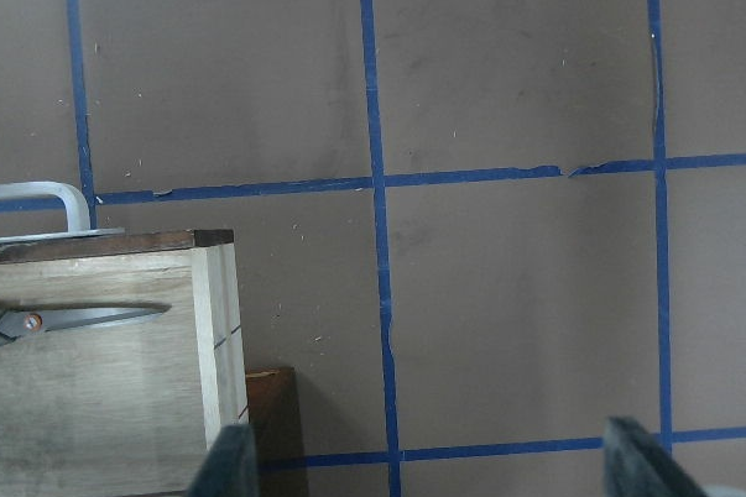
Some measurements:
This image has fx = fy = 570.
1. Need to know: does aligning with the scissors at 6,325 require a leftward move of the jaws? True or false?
True
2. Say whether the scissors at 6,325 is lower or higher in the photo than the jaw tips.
Higher
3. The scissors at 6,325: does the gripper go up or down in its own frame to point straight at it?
Down
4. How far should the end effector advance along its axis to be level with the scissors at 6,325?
7.4 in
